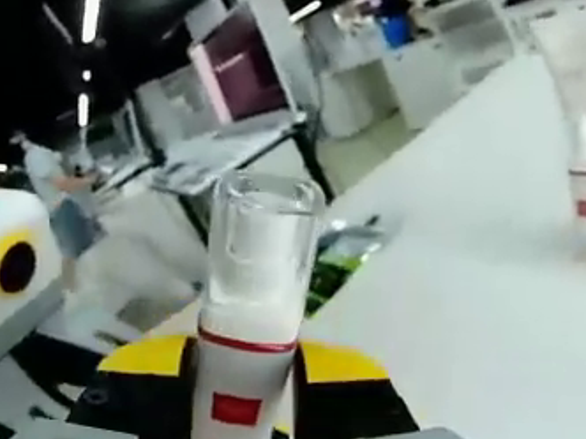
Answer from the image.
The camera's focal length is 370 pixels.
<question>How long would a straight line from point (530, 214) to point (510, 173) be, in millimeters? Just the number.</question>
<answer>101</answer>
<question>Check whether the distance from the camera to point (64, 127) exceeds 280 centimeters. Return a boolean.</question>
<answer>true</answer>
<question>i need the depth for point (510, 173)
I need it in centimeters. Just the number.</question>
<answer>41.5</answer>
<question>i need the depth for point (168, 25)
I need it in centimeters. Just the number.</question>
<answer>73.0</answer>
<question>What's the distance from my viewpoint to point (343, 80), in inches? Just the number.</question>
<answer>131.2</answer>
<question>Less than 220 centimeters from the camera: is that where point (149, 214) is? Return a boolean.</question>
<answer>true</answer>
